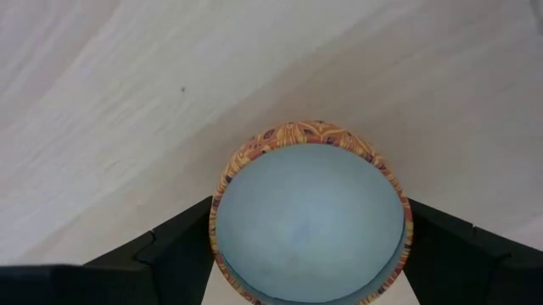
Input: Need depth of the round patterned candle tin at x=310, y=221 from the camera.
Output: about 8.0 centimetres
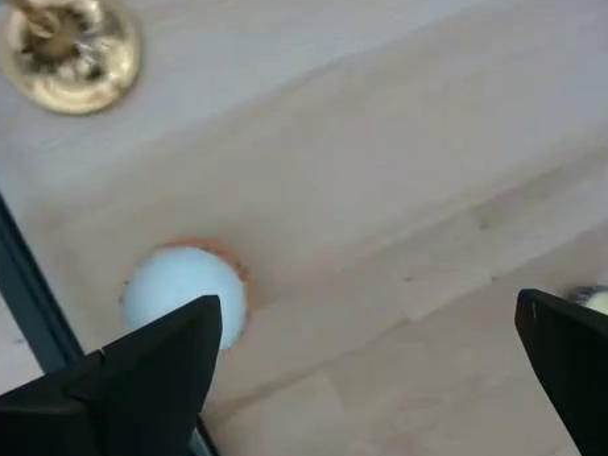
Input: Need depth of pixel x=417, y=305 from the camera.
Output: about 39.8 centimetres
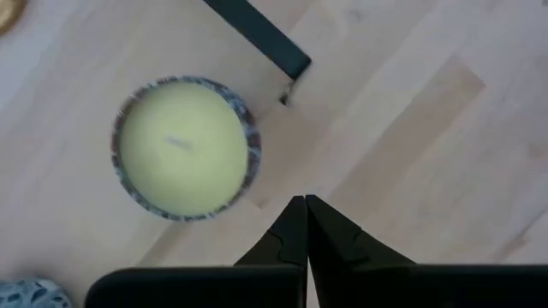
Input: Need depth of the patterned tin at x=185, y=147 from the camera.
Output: about 10.7 centimetres
